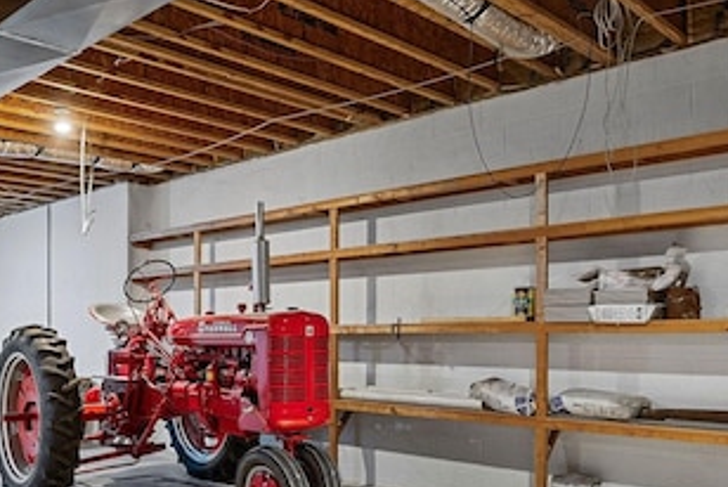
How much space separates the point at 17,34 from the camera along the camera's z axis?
117 inches

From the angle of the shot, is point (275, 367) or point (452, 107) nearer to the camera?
point (275, 367)

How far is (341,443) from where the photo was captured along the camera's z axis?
5.78 meters

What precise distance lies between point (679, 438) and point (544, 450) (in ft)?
2.83

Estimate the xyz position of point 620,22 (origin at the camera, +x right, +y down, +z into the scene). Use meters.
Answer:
(1.37, -1.18, 4.49)

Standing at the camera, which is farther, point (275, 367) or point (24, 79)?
point (275, 367)

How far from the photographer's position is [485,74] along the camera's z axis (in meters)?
5.16

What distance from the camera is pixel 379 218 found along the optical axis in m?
5.78

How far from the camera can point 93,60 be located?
4.54 meters

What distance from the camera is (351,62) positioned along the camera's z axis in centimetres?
457

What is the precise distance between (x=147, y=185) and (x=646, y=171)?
4918 millimetres

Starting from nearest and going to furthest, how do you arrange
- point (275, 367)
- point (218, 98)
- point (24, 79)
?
point (24, 79), point (275, 367), point (218, 98)

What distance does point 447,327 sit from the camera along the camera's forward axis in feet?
16.0

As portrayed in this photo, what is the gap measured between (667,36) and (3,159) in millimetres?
5315

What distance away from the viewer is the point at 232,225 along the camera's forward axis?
6.60 m

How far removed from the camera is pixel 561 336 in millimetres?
4773

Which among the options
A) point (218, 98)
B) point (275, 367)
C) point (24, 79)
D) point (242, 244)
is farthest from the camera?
point (242, 244)

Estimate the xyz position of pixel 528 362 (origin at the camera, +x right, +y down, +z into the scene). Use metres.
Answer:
(1.03, 0.78, 4.91)

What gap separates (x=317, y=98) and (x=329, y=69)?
0.37 meters

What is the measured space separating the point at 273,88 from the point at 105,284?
365cm

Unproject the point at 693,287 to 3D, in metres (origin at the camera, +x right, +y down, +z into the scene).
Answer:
(1.74, 0.25, 4.24)

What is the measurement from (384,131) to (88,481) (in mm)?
3462

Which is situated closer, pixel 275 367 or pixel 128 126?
pixel 275 367
